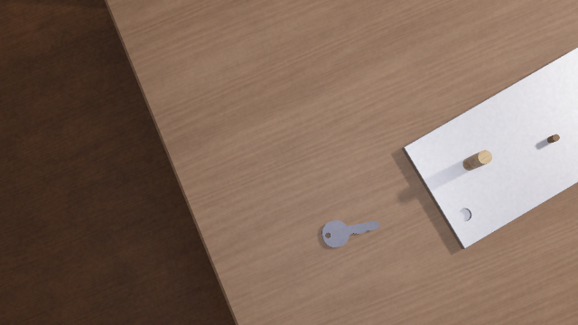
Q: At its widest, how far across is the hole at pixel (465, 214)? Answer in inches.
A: approximately 0.4 inches
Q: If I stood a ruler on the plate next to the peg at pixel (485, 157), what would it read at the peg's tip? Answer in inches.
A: approximately 1.6 inches
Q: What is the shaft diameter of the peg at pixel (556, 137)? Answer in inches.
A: approximately 0.2 inches
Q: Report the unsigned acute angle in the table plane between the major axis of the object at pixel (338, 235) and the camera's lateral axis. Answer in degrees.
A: approximately 11°
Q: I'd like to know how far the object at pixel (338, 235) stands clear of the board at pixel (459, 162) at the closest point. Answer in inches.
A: approximately 1.7 inches
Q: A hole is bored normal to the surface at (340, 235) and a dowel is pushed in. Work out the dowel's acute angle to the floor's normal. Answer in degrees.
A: approximately 0°
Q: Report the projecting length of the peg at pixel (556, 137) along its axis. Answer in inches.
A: approximately 0.4 inches
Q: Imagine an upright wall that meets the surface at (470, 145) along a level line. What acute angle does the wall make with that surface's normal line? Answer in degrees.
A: approximately 0°
